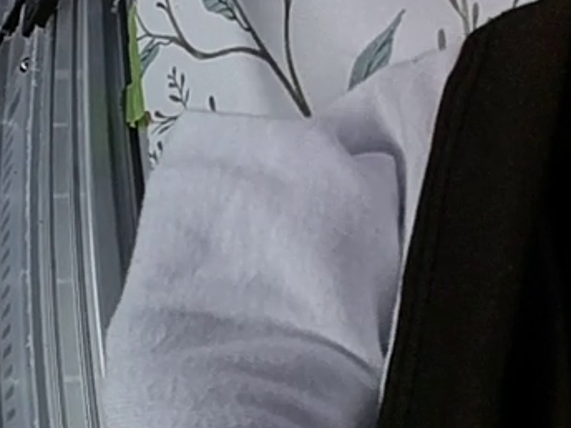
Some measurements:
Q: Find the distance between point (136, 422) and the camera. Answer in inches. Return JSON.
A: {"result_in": 2.8}
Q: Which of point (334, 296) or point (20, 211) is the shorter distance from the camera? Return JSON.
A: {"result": "point (334, 296)"}
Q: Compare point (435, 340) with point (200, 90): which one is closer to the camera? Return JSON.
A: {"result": "point (435, 340)"}
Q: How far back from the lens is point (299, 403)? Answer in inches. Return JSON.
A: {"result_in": 2.9}
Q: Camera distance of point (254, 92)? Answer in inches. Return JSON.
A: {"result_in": 5.6}
